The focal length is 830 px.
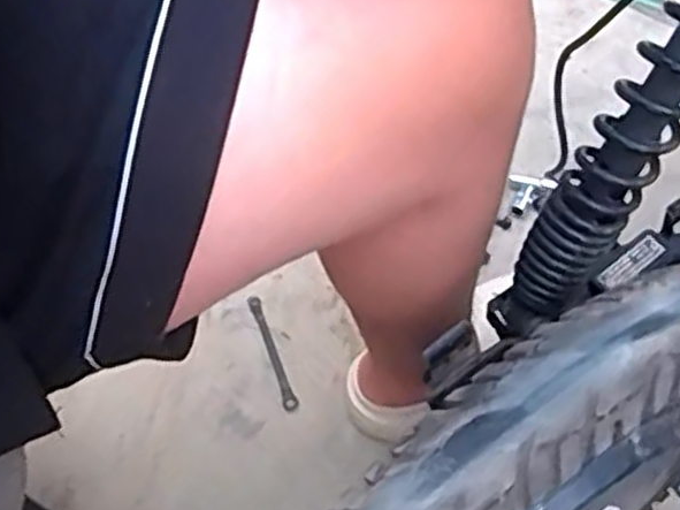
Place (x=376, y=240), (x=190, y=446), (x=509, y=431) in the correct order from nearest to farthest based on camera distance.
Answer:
(x=509, y=431)
(x=376, y=240)
(x=190, y=446)

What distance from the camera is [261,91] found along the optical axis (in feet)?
1.18

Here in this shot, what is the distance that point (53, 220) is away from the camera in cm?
36.6

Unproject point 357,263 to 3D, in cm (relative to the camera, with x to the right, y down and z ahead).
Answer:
(1.2, 0.5, 55.5)

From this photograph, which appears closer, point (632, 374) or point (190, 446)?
point (632, 374)

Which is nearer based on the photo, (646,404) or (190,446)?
(646,404)

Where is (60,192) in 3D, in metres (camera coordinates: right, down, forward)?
(-0.119, -0.026, 0.365)

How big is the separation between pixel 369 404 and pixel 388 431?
30mm

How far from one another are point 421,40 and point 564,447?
0.19 meters

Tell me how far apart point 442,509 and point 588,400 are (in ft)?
0.26

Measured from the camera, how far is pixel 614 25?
1100mm

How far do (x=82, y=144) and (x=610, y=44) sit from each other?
0.90 meters

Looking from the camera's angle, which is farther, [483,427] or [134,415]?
[134,415]

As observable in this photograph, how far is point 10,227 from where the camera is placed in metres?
0.36

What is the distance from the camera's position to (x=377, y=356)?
70.7cm

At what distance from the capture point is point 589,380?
0.36m

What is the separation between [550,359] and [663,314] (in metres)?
0.06

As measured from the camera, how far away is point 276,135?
14.44 inches

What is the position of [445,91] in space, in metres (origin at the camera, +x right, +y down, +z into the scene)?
(0.048, -0.074, 0.376)

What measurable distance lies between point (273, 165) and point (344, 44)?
0.203 ft

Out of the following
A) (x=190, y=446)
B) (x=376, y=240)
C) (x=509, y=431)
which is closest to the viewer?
(x=509, y=431)

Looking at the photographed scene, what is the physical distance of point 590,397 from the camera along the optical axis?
35.6 cm

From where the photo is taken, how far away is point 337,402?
84.7cm
